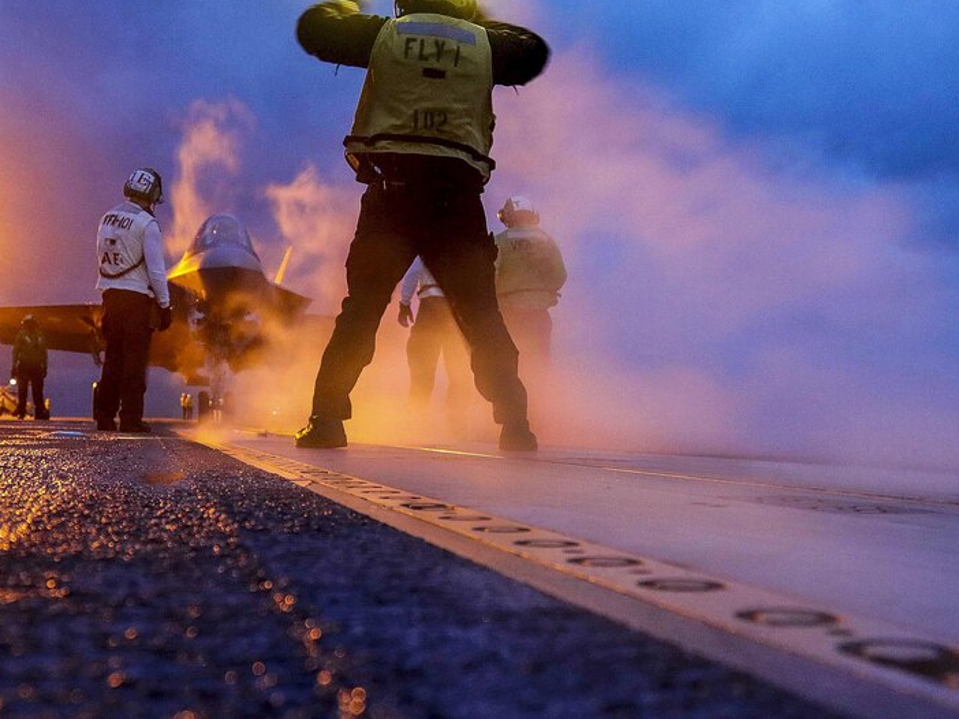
depth at the dark trousers located at x=451, y=257: 353 centimetres
distance the spot at pixel x=415, y=130 to the dark trousers located at x=451, y=257: 44 centimetres
the spot at pixel x=422, y=218 to the spot at pixel x=473, y=127 dist: 33 centimetres
measured depth of the spot at pixel x=415, y=130: 338 centimetres
